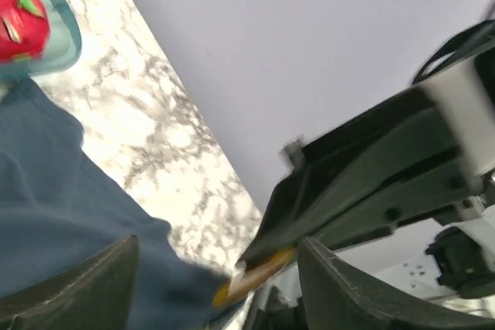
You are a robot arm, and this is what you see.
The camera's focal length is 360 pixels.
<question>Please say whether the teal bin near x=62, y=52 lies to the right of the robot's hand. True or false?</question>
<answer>False</answer>
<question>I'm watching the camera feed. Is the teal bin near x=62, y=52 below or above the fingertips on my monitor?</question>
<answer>Above</answer>
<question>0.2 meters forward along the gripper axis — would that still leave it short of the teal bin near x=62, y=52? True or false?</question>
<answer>True</answer>
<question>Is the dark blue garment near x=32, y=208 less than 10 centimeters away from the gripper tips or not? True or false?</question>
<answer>False</answer>
